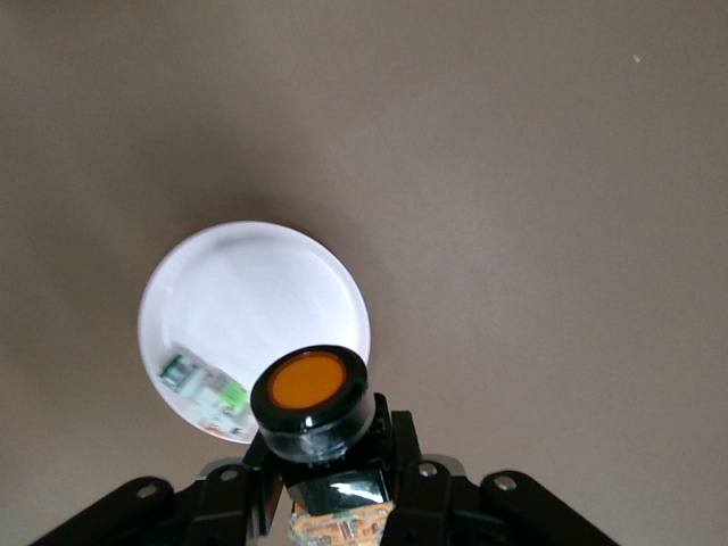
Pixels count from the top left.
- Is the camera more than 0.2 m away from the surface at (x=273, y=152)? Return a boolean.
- True
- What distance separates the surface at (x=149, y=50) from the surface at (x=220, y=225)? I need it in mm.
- 144 mm.
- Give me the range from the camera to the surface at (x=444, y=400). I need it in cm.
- 38.0 cm.
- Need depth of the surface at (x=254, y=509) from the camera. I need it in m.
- 0.118 m.
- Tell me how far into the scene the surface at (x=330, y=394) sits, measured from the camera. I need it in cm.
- 12.3 cm.
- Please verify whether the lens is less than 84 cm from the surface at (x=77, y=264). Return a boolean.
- True
